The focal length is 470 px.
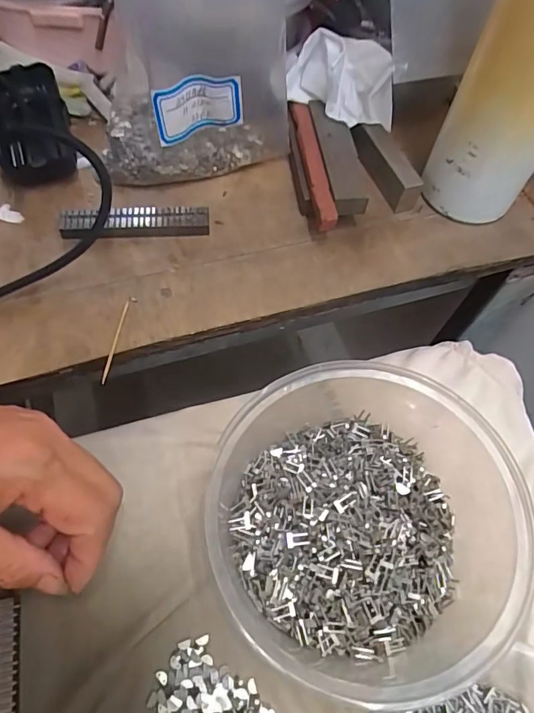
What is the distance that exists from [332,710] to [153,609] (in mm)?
98

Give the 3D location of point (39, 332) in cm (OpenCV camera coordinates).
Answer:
(-13.7, -1.4, 28.5)

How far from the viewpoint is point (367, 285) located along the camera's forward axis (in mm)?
320

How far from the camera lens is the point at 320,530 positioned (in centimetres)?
21.5

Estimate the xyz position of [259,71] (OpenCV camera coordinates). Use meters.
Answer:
(-0.005, -0.205, 0.342)

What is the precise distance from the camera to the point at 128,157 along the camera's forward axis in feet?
1.092

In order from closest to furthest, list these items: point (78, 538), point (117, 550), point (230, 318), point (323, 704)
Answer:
point (78, 538) < point (323, 704) < point (117, 550) < point (230, 318)

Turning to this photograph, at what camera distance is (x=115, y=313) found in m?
0.296

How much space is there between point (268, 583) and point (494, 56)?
0.302 m

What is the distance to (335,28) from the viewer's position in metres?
0.329

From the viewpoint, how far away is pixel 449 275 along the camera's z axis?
1.084 feet

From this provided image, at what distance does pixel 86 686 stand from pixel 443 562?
0.180m

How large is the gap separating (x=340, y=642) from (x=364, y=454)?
0.282 feet

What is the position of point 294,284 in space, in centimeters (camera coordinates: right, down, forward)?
(1.8, -4.7, 31.1)

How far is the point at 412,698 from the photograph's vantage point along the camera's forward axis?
171mm

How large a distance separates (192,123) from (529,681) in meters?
0.372

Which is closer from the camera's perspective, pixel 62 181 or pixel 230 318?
pixel 230 318

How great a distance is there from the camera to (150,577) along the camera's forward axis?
0.811 ft

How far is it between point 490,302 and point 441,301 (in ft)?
0.123

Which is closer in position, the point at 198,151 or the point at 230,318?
the point at 230,318

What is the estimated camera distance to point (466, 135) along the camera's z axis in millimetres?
303

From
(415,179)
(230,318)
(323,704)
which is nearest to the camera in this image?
(323,704)

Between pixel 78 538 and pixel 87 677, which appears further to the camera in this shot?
pixel 87 677
